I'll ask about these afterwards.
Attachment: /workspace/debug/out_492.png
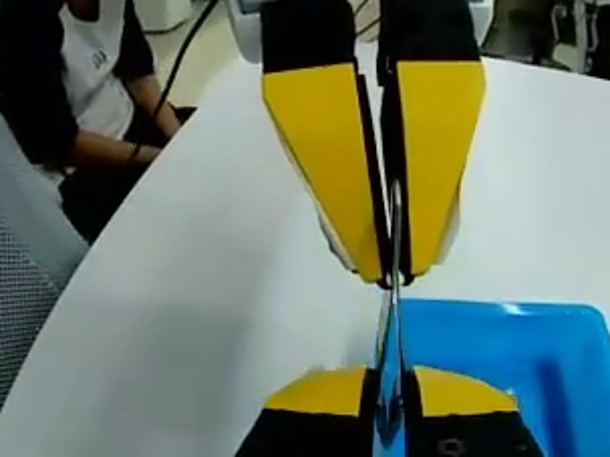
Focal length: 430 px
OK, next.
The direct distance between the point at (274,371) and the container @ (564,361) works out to 175 mm.
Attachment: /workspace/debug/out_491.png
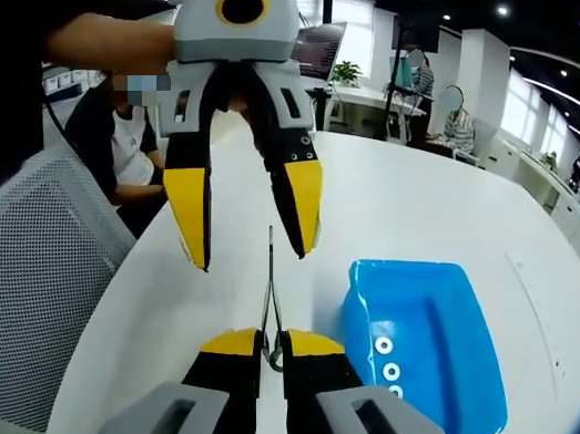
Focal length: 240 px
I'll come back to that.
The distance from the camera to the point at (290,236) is 125 mm.
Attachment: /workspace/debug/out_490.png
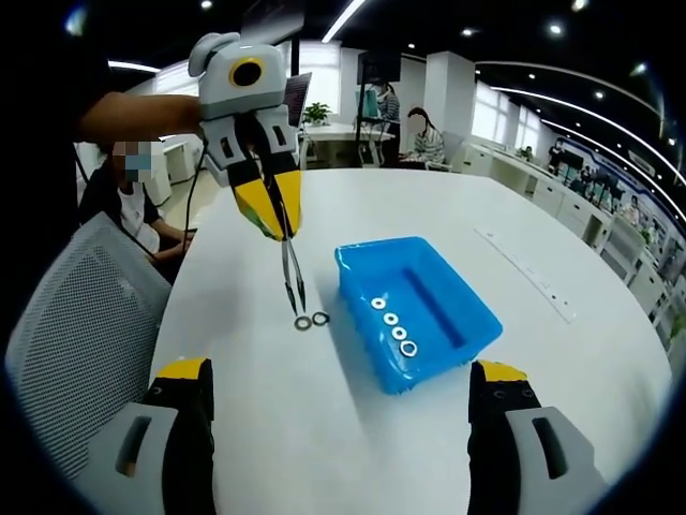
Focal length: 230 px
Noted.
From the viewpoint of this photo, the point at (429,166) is 1918 mm away.
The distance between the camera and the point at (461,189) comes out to 681 mm.
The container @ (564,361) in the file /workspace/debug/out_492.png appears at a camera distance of 215 mm.
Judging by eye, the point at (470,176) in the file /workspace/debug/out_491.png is 547 mm from the camera.
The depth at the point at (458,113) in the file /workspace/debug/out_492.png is 86 mm.
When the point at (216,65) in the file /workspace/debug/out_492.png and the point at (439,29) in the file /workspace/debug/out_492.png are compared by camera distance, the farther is the point at (216,65) in the file /workspace/debug/out_492.png.
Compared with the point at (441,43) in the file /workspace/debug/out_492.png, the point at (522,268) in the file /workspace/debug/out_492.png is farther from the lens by 202 mm.
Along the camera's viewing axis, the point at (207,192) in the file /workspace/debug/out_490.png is 2502 mm out.
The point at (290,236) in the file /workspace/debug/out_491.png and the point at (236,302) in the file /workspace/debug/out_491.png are 110 mm apart.
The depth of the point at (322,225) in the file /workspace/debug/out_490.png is 410 mm.
